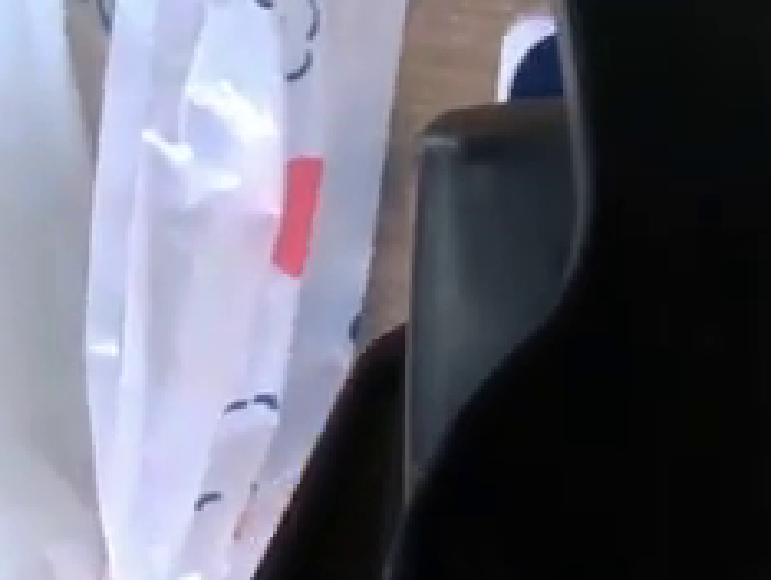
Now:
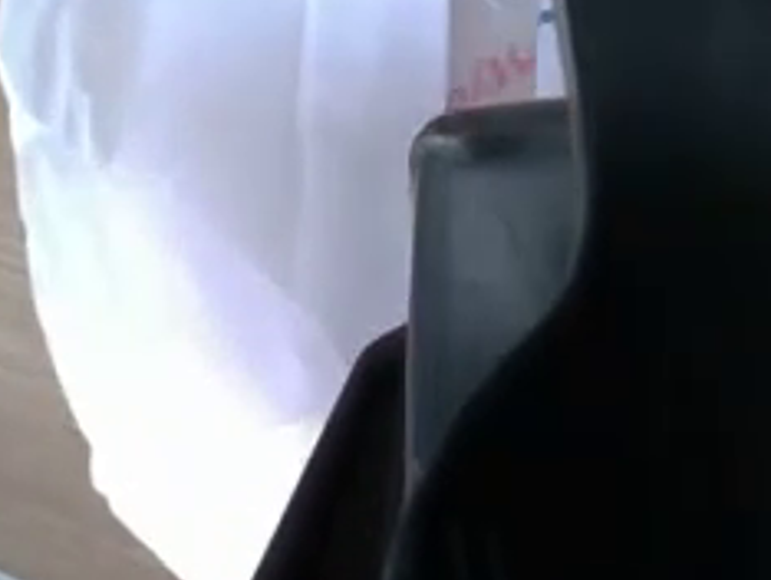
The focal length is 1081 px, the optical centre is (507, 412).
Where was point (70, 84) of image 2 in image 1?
out of view
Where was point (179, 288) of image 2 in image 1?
out of view
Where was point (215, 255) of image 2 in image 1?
out of view
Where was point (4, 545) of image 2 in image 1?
out of view
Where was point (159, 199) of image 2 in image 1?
out of view
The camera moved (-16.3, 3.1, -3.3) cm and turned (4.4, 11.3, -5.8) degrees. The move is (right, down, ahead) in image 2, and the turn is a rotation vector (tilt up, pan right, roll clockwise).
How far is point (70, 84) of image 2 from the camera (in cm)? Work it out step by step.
Match in image 1: out of view, so can't triangulate
Depth ≈ 32.2 cm
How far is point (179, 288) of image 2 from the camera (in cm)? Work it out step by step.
Match in image 1: out of view, so can't triangulate
Depth ≈ 31.0 cm
